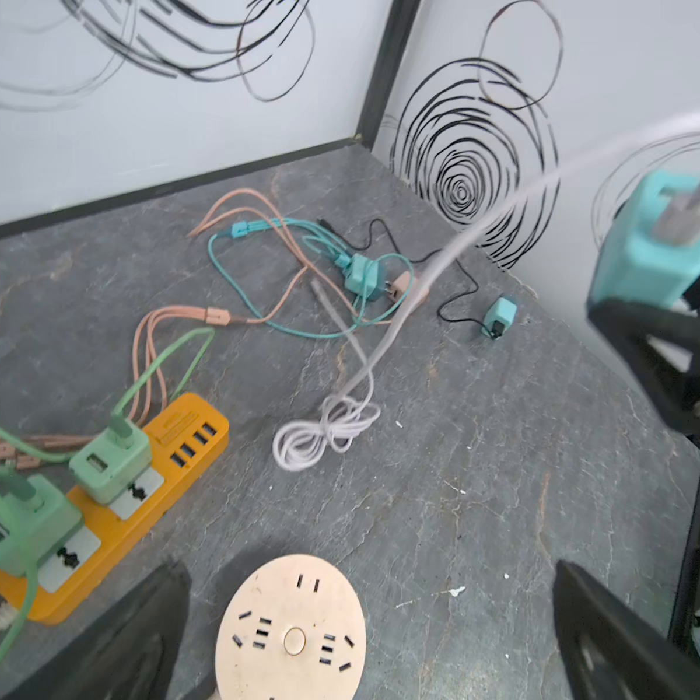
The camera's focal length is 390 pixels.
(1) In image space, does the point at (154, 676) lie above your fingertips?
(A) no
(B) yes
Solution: A
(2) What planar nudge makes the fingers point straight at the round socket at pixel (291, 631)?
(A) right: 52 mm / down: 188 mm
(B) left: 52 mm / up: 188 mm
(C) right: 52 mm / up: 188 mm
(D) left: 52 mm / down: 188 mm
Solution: D
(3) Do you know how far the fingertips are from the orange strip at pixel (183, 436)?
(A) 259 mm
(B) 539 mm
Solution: A
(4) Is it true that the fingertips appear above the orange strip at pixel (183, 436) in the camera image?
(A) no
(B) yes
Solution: A
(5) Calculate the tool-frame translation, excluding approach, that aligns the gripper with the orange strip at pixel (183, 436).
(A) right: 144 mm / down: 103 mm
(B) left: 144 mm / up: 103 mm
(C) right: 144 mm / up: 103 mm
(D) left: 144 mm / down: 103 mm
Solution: D
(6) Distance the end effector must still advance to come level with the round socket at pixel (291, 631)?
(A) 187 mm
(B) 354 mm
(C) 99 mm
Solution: C
